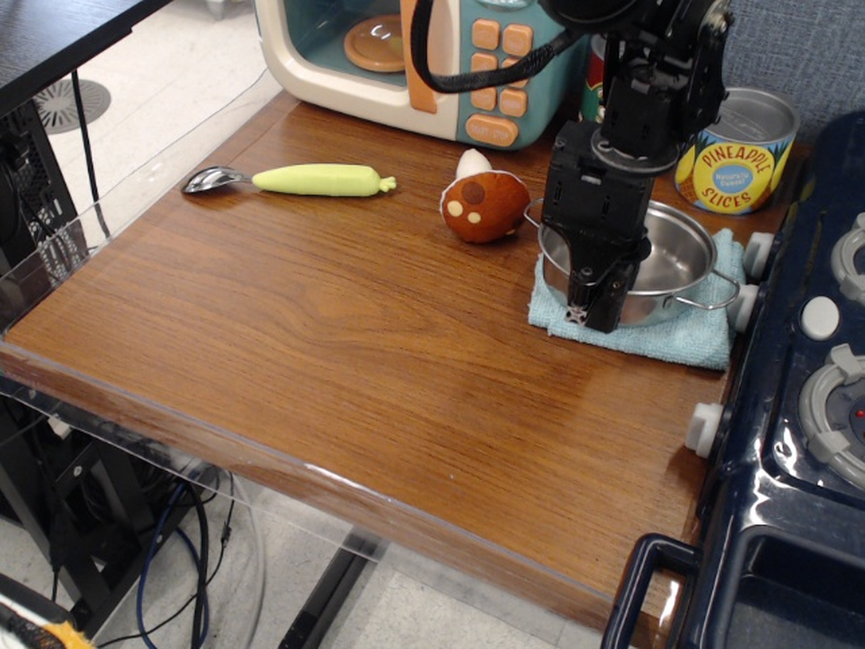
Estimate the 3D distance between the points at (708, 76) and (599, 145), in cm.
5.4
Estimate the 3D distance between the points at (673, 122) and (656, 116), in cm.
1.3
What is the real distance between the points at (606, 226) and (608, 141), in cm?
4.1
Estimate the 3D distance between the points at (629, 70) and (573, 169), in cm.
5.0
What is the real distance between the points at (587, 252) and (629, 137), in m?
0.056
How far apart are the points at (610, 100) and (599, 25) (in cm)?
8.9
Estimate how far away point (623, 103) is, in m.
0.358
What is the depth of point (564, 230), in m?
0.401
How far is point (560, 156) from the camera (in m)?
0.382
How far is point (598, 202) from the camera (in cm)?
38.7
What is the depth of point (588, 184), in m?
0.384
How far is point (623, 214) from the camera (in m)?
0.384
